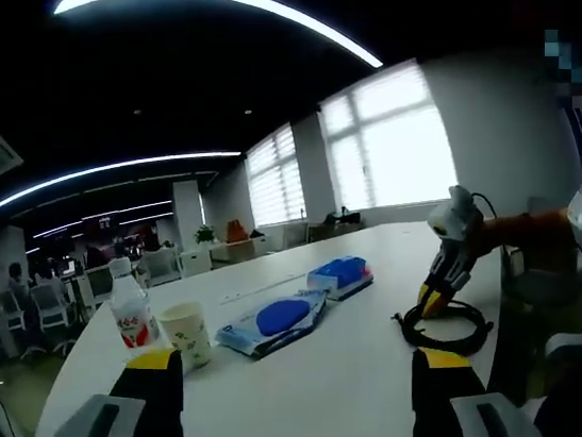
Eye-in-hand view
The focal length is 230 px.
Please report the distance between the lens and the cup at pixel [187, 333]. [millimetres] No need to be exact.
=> From where the picture was taken, the cup at pixel [187, 333] is about 257 mm away.
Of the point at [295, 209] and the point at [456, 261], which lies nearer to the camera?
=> Between the point at [295, 209] and the point at [456, 261], the one closer to the camera is the point at [456, 261].
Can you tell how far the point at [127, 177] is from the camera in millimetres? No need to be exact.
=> From the viewpoint of this photo, the point at [127, 177] is 4119 mm away.
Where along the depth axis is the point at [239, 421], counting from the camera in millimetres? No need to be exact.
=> The point at [239, 421] appears at a camera distance of 147 mm.
